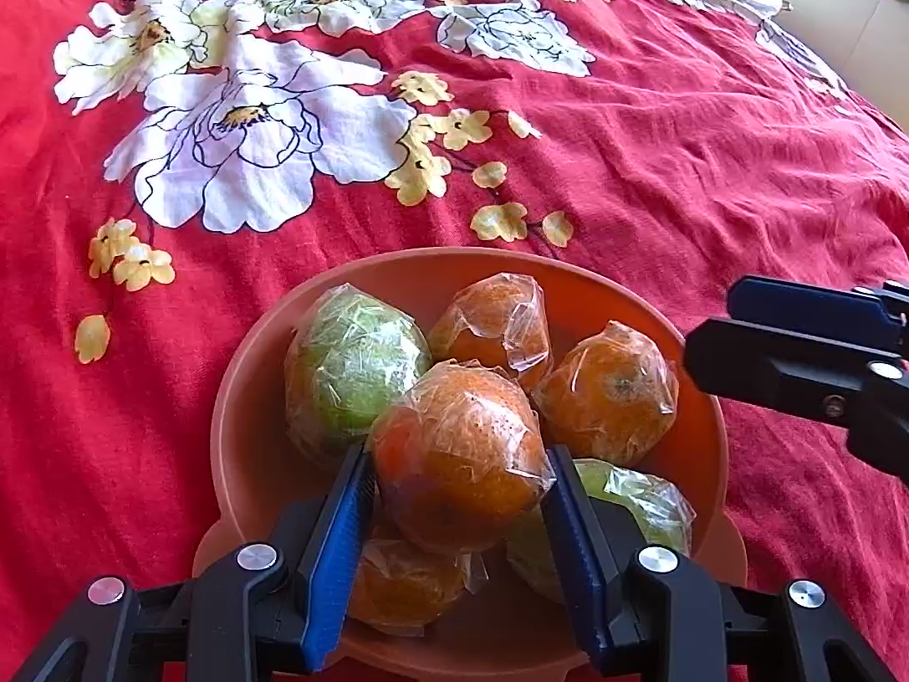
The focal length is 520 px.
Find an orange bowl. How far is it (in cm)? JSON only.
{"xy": [253, 407], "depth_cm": 14.2}
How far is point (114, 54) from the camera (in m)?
0.251
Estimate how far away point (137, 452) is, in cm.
13.3
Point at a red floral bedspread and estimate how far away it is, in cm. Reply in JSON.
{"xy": [663, 139], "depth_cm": 24.8}
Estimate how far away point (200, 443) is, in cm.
13.7
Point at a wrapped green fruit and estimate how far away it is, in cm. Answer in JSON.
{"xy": [349, 365], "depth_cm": 13.3}
